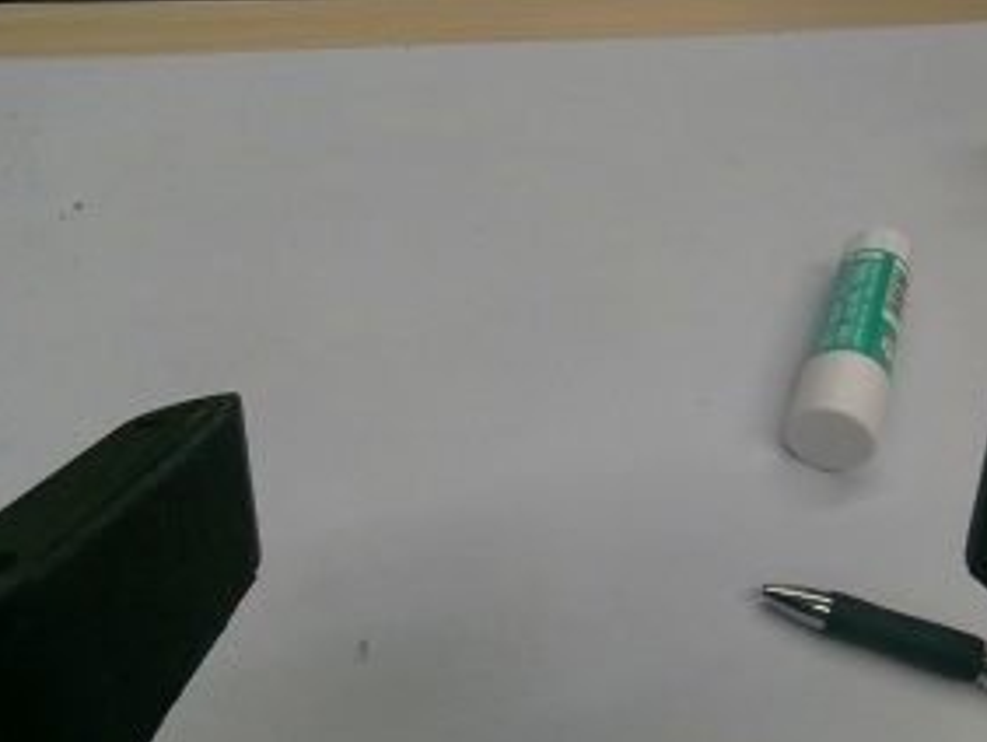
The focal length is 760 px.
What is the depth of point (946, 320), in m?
0.277
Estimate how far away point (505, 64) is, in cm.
34.6
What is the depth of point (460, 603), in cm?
18.7
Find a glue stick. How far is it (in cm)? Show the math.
Position in the image: (845, 386)
Opposite edges: (817, 338), (891, 358)
Apparent size = √((891 − 817)² + (358 − 338)²) = 77 px
Real size ≈ 2.2 cm
Distance from the camera = focal length × real size / apparent size = 760 × 2.2 / 77 = 21.7 cm
